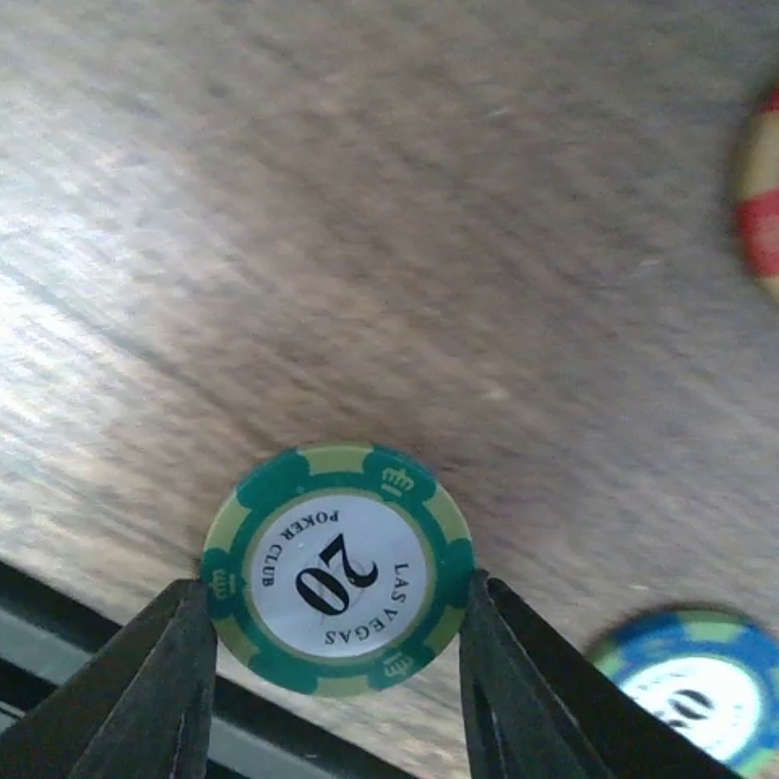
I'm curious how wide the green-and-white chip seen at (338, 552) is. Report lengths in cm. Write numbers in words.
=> four centimetres
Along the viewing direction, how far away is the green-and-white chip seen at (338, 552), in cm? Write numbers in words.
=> nine centimetres
